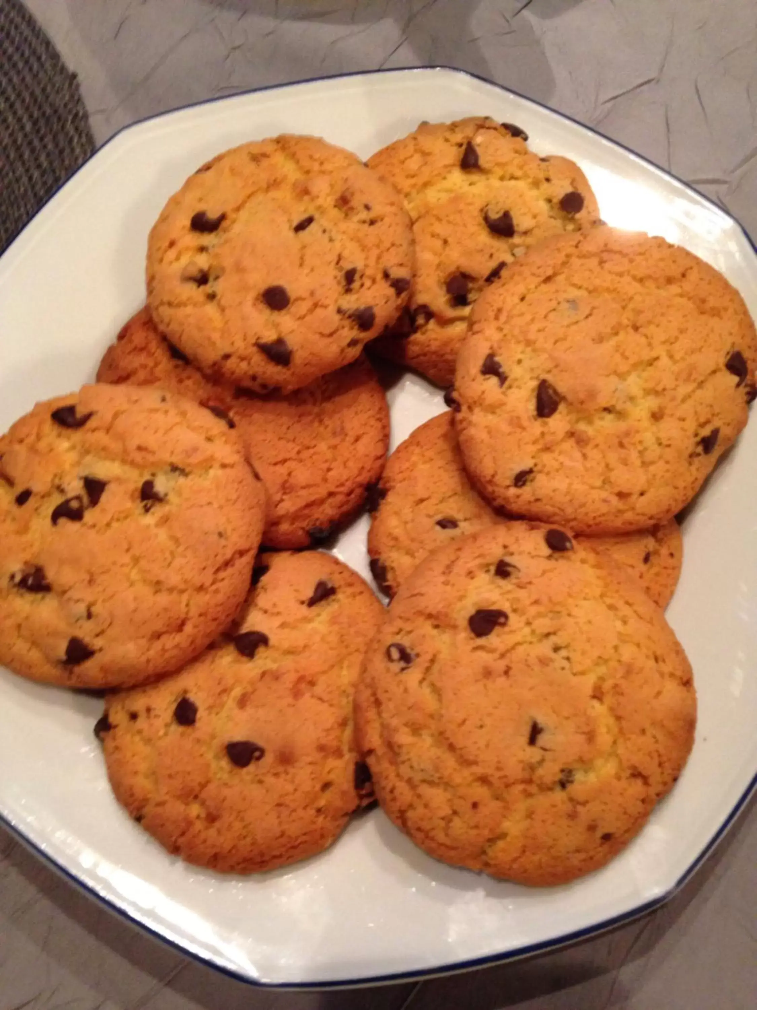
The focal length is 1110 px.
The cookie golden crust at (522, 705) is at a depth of 25.2 centimetres.
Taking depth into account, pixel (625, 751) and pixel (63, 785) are 13.8 centimetres apart.
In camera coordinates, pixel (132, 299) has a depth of 31.1 centimetres.
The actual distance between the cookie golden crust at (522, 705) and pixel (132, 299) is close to 15.6 centimetres.
